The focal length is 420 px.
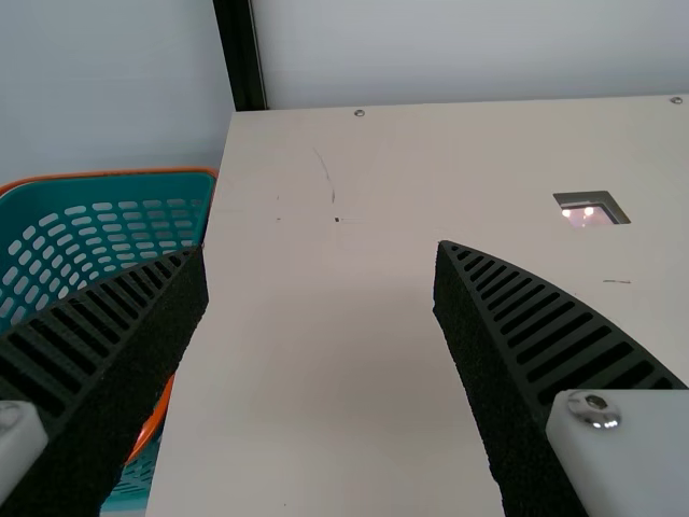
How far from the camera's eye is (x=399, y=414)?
0.991 ft

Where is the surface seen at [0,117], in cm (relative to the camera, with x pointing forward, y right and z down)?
(61.1, -50.5, -19.6)

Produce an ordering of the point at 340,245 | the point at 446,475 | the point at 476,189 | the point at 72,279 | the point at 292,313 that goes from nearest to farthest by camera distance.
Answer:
the point at 446,475, the point at 292,313, the point at 340,245, the point at 476,189, the point at 72,279

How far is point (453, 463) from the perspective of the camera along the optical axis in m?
0.282

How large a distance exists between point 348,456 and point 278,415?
57 millimetres

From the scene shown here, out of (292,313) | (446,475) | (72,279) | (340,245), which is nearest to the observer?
(446,475)

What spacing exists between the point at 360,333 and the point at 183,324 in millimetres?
238

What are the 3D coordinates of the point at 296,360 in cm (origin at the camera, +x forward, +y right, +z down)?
(32.8, -3.7, 8.5)

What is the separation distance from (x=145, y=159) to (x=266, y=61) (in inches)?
10.45

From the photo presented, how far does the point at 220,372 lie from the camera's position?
321 millimetres

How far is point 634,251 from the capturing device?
16.13 inches

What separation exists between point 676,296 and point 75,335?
0.460m

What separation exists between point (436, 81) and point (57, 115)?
564mm

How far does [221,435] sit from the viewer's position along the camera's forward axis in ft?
0.956

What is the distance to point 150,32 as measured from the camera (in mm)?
546

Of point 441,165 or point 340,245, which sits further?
point 441,165

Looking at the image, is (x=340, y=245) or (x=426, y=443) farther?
(x=340, y=245)

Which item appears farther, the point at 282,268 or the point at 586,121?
the point at 586,121

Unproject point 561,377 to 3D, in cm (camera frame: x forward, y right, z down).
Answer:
(7.9, 4.1, 2.4)

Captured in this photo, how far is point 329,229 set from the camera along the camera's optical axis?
0.419 m

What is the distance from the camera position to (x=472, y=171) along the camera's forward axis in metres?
0.483

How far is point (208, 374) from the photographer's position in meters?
0.320

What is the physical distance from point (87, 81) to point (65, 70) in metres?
0.028
